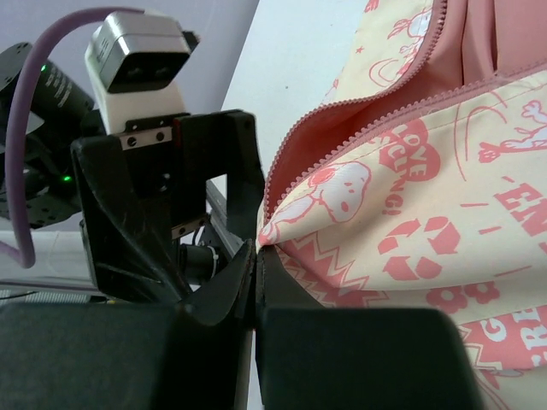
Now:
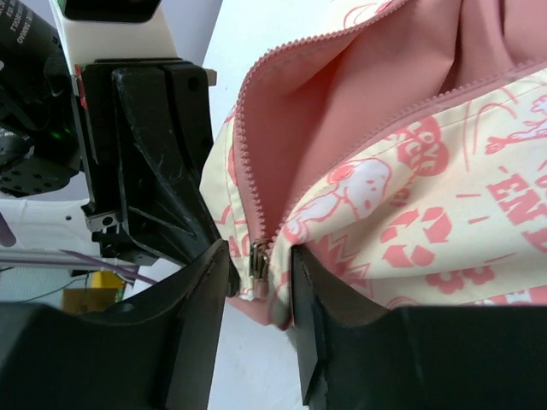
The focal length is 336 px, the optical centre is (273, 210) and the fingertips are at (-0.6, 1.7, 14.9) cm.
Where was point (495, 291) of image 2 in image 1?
[501, 310]
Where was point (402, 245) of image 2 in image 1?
[405, 256]
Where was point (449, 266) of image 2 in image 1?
[459, 281]
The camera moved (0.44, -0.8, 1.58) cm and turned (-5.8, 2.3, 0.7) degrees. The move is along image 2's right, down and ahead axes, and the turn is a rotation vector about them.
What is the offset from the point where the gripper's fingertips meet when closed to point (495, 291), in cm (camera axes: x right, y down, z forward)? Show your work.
In image 1: (501, 310)
Lens distortion: small
Without the rotation = (501, 310) rotated by (5.8, -2.3, -0.7) degrees = (478, 269)
Parallax in y = 269 - 291 = -22 px
Pixels from centre = 269 - 210 = 59 px
Depth = (focal length × move down - pixels from centre × move ahead) / parallax = (336 × (-0.8) - 59 × 1.58) / (-22) = (-268.8 - 93.22) / (-22) = -362.02 / (-22) = 16.5 cm
Right of the camera ≈ 11.0 cm
Down from the camera ≈ 4.1 cm
From the fingertips = (right, down, depth) - fingertips = (11.0, 4.1, 16.5) - (-0.6, 1.7, 14.9) = (11.6, 2.4, 1.6) cm
Would closing now pinch that exact spot? no
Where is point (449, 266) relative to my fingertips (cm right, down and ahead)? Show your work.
In image 1: (459, 281)
Lens distortion: small
Without the rotation = (459, 281) rotated by (5.8, -2.3, -0.7) degrees = (440, 243)
Parallax in y = 243 - 266 = -23 px
Pixels from centre = 243 - 210 = 33 px
Depth = (focal length × move down - pixels from centre × move ahead) / parallax = (336 × (-0.8) - 33 × 1.58) / (-23) = (-268.8 - 52.14) / (-23) = -320.94 / (-23) = 14.0 cm
Right of the camera = (x - centre x) × depth / focal length = (449 - 273) × 14.0 / 336 = 7.3 cm
Down from the camera = (y - centre y) × depth / focal length = (266 - 210) × 14.0 / 336 = 2.3 cm
From the fingertips = (right, down, depth) - fingertips = (7.3, 2.3, 14.0) - (-0.6, 1.7, 14.9) = (7.9, 0.6, -0.9) cm
Would closing now pinch that exact spot? no
